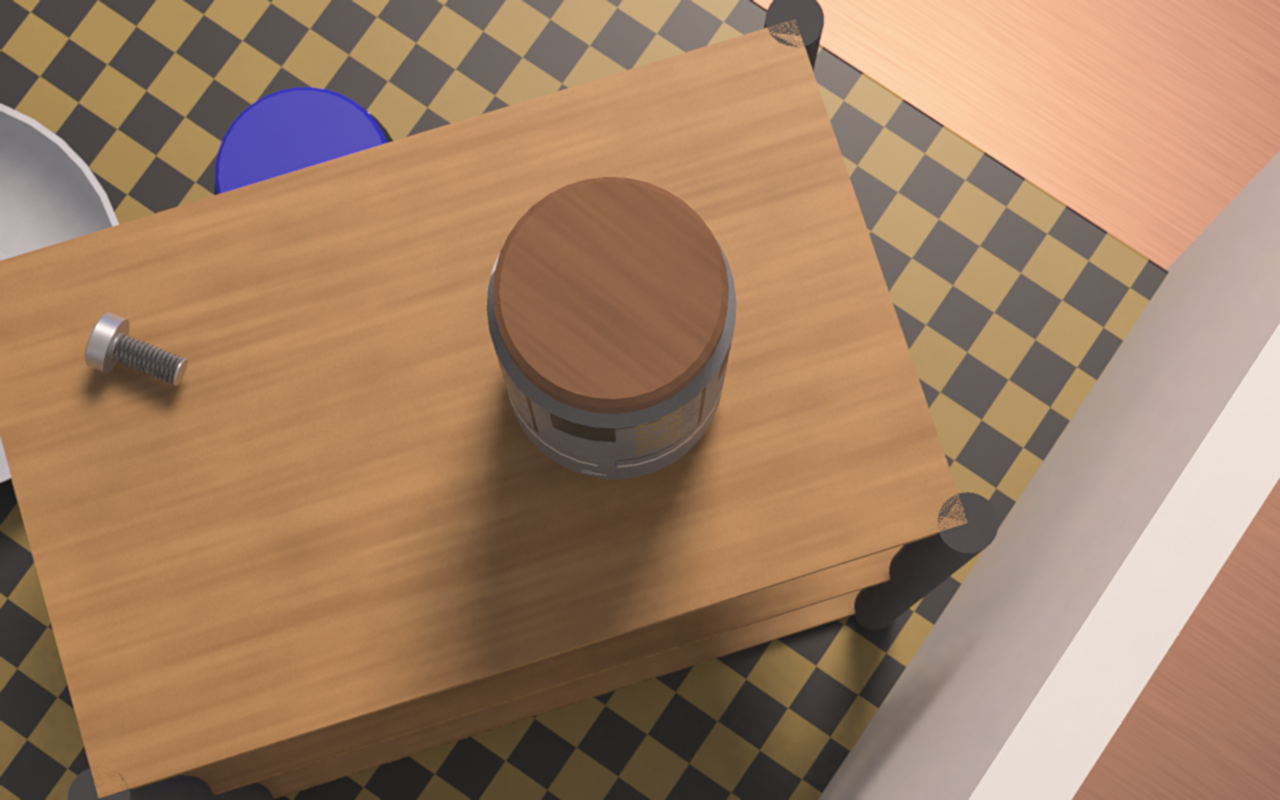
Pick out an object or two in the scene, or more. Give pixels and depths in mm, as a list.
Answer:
- bolt (130, 351): 769 mm

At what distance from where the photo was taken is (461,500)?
2.540 ft

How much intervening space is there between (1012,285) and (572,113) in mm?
370

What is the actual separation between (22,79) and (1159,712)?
1.169m

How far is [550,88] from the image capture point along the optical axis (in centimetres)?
112.4

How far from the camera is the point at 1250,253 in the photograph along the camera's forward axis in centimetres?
77.2

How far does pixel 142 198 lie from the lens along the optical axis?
1114 mm

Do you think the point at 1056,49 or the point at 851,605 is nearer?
the point at 851,605

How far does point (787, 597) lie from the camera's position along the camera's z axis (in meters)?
0.921

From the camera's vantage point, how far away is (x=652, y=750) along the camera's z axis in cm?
106.8

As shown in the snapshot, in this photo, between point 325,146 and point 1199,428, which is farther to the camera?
point 325,146

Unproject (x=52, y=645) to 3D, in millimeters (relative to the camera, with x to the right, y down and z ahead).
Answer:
(-269, 112, 1077)

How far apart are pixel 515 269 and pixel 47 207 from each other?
505 mm

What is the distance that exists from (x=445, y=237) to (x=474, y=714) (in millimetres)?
337

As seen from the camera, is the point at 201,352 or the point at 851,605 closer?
the point at 201,352

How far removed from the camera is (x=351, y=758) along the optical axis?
1.060 m

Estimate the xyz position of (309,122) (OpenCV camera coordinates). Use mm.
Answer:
(-140, -118, 1000)

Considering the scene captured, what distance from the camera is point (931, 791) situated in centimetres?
64.3
